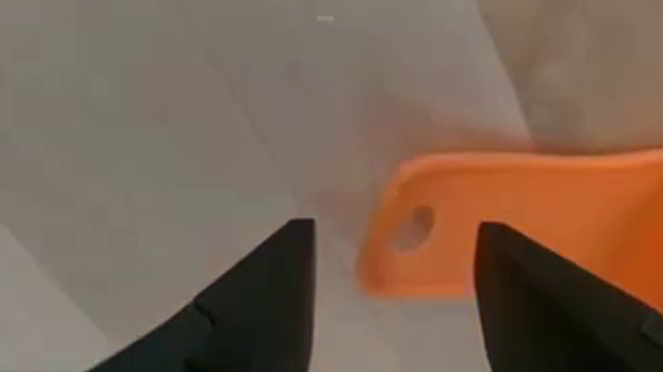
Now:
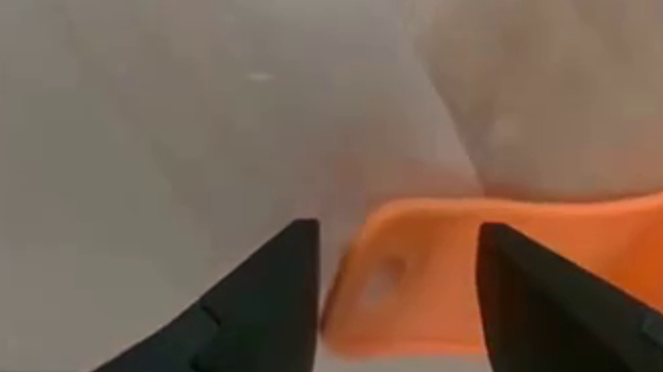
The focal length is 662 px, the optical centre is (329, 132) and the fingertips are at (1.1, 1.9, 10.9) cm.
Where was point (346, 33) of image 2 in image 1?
out of view
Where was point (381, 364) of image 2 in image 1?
[411, 303]
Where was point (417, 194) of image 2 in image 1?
[451, 148]
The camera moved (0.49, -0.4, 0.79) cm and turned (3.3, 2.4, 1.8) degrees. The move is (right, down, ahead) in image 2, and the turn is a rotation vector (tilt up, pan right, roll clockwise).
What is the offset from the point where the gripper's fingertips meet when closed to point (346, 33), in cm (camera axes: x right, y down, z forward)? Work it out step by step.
In image 1: out of view, so can't triangulate
Depth: about 10.4 cm
Right of the camera = (x - centre x) * depth / focal length = (346 - 329) * 10.4 / 662 = 0.3 cm
Down from the camera = (y - centre y) * depth / focal length = (33 - 132) * 10.4 / 662 = -1.6 cm
Offset = (right, down, depth) - fingertips = (0.3, -1.6, 10.4) - (1.1, 1.9, 10.9) = (-0.8, -3.5, -0.5) cm
Between the fingers? no
